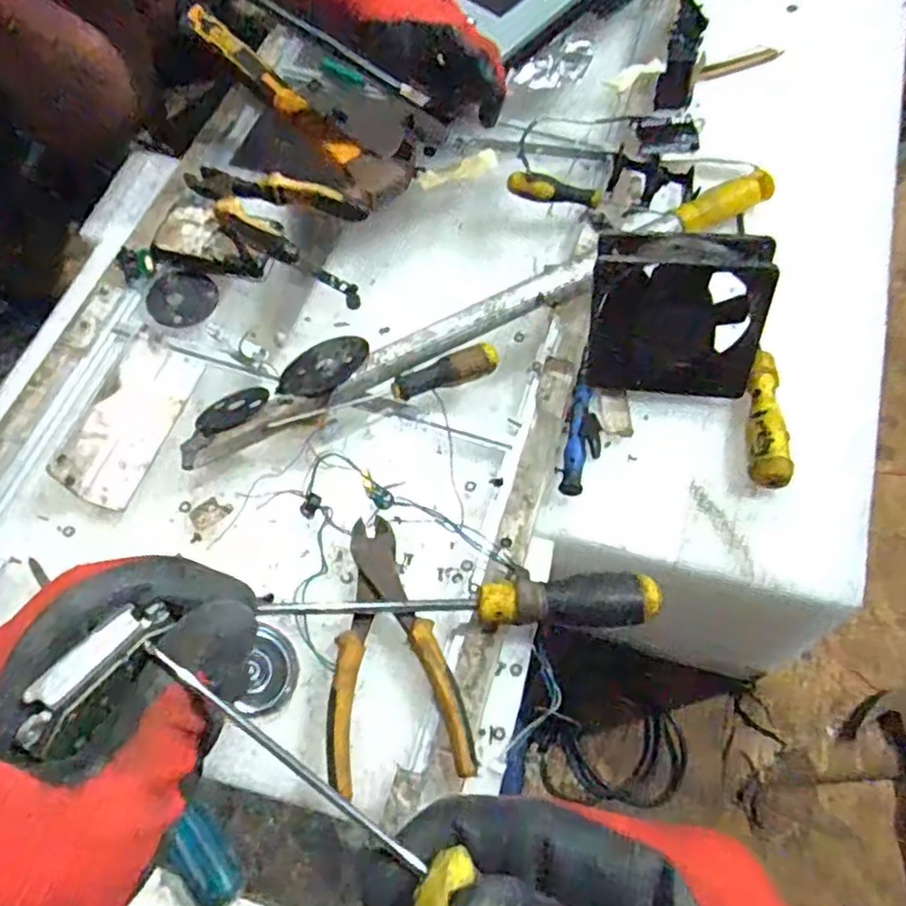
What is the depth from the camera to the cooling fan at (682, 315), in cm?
50.3
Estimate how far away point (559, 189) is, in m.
0.596
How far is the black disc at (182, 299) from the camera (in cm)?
55.7
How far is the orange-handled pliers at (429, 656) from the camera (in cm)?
43.4
